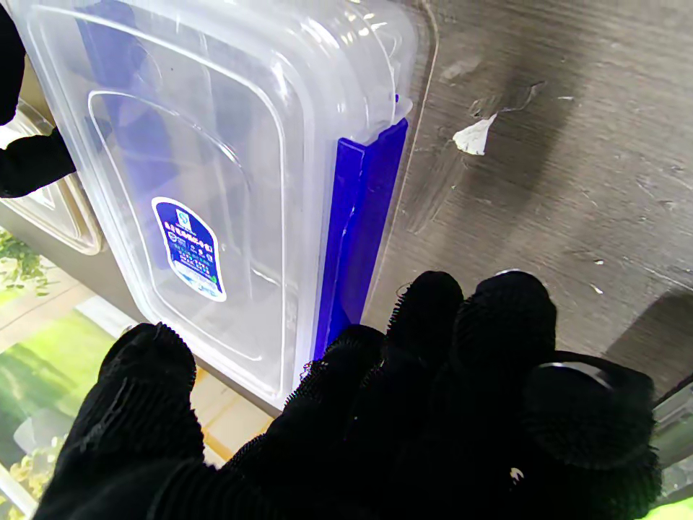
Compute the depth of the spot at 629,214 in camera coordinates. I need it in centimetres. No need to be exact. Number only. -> 14
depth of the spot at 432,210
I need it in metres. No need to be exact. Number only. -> 0.18
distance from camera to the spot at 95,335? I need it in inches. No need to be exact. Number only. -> 19
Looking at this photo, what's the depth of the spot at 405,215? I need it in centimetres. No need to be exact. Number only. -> 19
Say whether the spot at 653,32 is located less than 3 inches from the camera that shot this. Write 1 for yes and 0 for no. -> 0
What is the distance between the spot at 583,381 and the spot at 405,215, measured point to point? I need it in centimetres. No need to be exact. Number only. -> 12
